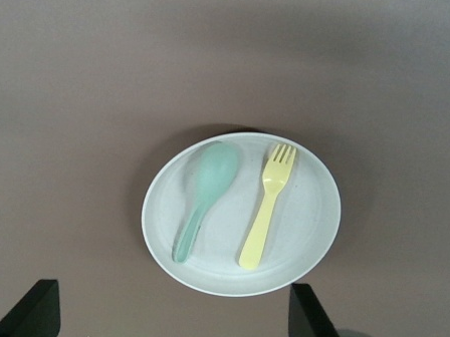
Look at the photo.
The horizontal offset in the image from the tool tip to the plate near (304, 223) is 12 centimeters to the right.
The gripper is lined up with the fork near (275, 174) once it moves 8 centimeters to the right and 3 centimeters up.
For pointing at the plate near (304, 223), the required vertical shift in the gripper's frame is down.
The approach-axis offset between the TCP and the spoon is 20 centimeters.
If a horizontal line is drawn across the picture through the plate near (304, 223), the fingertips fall below it.
